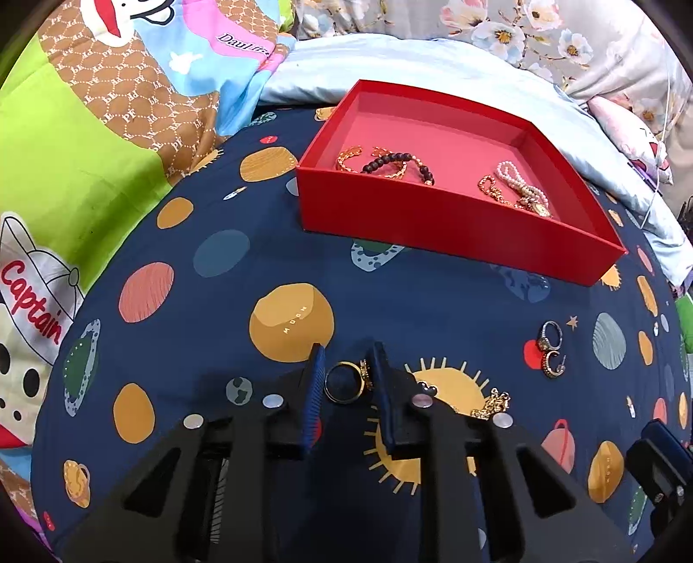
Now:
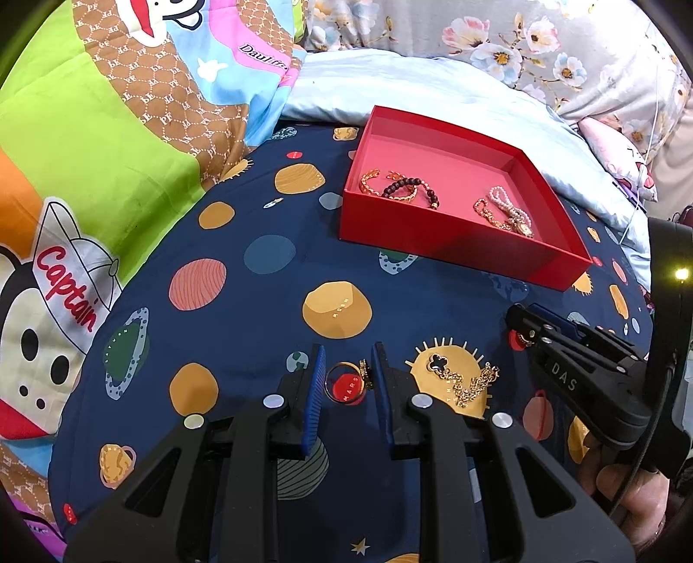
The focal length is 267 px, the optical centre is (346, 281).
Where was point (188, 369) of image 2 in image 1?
[128, 389]
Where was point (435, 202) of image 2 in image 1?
[430, 180]
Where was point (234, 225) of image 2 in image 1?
[190, 222]
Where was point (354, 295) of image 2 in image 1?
[315, 301]
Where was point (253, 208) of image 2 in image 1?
[212, 201]
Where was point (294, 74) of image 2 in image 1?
[277, 59]
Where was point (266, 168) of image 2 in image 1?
[235, 156]
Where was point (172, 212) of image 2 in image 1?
[135, 213]
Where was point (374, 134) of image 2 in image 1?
[361, 111]
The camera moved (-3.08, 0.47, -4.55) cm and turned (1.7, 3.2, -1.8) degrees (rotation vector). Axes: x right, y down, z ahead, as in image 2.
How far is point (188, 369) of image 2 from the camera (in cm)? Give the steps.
Same point in image 1: (128, 389)
Lens distortion: too large to triangulate
Depth ≈ 14.2 cm
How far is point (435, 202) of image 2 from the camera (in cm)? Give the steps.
Same point in image 1: (430, 180)
Lens distortion: too large to triangulate
Depth ≈ 25.4 cm
